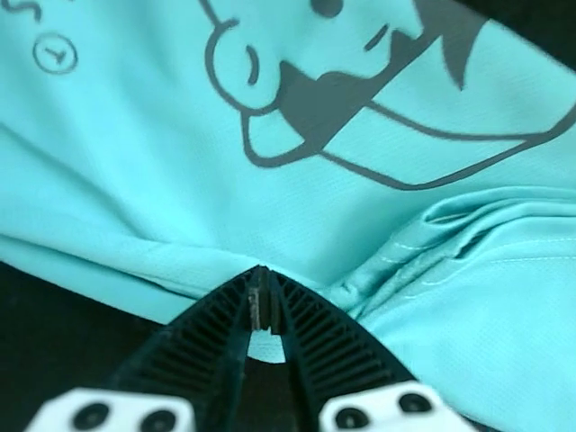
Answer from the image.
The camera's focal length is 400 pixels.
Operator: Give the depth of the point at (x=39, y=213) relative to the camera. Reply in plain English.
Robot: It's roughly 5.7 in from the lens.
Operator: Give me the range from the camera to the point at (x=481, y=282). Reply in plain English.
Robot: It's 5.9 in away.
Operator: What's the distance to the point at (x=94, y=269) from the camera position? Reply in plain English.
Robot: It's 5.9 in away.
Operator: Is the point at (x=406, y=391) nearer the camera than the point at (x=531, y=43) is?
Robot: yes
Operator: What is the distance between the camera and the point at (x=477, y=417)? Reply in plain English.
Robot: The point at (x=477, y=417) sits about 6.2 in away.
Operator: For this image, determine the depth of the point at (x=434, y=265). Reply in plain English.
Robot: Maybe 5.7 in.
